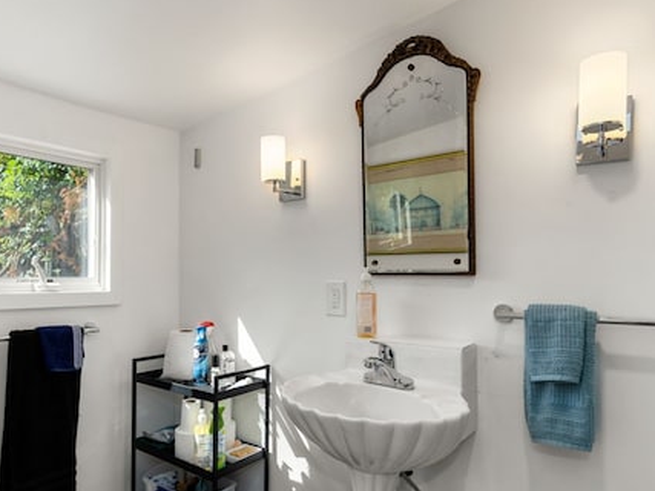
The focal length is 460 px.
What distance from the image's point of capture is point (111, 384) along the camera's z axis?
78.2 inches

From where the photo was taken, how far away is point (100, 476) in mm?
1917

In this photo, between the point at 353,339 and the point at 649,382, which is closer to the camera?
the point at 649,382

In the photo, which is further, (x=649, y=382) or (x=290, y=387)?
(x=290, y=387)

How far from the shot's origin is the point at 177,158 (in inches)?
93.7

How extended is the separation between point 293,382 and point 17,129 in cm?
149

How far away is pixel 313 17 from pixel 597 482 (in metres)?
1.54

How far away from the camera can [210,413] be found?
5.96 feet

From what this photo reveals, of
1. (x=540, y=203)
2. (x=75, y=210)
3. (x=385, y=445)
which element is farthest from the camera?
(x=75, y=210)

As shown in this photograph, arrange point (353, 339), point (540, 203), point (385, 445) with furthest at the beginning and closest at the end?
point (353, 339), point (540, 203), point (385, 445)

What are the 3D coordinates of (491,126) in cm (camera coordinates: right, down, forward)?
(47, -34, 146)

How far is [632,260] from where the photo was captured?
1.23 meters

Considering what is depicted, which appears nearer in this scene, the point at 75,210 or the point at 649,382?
the point at 649,382

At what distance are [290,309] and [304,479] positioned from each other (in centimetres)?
68

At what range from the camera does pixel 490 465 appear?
54.2 inches

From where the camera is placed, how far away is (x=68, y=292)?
6.20 feet

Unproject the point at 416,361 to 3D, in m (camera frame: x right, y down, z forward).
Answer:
(0.26, 0.35, 1.42)

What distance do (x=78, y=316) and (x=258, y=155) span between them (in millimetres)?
1058

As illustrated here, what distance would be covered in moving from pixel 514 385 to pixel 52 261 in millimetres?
1854

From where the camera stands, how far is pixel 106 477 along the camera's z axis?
1939 millimetres

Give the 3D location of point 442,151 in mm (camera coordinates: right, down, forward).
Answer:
(347, -286, 1526)

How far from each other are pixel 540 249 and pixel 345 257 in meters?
0.64

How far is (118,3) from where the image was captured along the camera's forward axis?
1.36m
